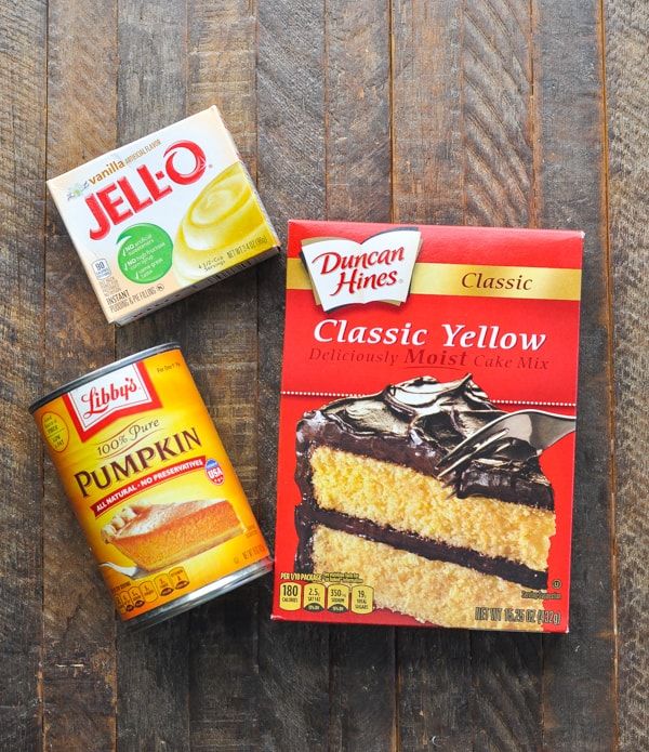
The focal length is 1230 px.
The distance separating the libby's pumpkin can at [153, 486] and the duncan hines cake mix box at [428, 425] is roughly 13.2 cm.
As the crow flies, the can lid at [102, 372] to the yellow and white pudding box at [164, 216] is 8.1 cm.
In this image, the depth of the duncan hines cake mix box at [428, 425] is roughly 58.4 cm.
Looking through the camera, the yellow and white pudding box at [164, 216] is about 58.0 cm away.
The libby's pumpkin can at [153, 486] has a depth from the camera of 55.7 cm.
From the lens, the can lid is about 55.5 cm away.
Pixel [508, 598] lies at a distance from pixel [475, 81] of about 25.0 cm.
The estimated depth of pixel [475, 81] from the camera is 60.5 cm.
